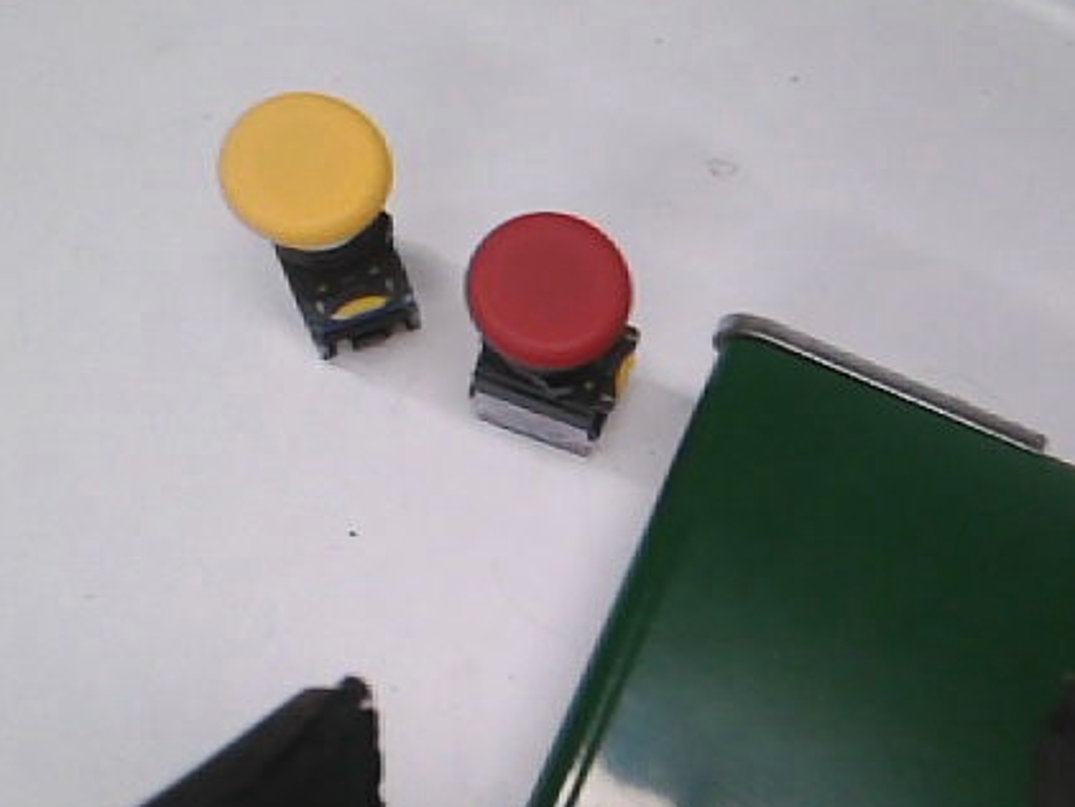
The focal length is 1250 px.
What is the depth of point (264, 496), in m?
0.339
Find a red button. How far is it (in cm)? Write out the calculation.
Position in the image: (550, 287)
Opposite edges: (468, 291), (631, 291)
Apparent size = 631 − 468 = 163 px
True size ≈ 3.7 cm
Depth = focal length × true size ÷ apparent size = 1250 × 3.7 ÷ 163 = 28.4 cm
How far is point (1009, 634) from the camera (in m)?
0.282
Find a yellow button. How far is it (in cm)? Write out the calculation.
Position in the image: (307, 167)
Opposite edges: (248, 111), (363, 227)
Apparent size = √((363 − 248)² + (227 − 111)²) = 163 px
True size ≈ 3.8 cm
Depth = focal length × true size ÷ apparent size = 1250 × 3.8 ÷ 163 = 29.1 cm
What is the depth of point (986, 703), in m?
0.277
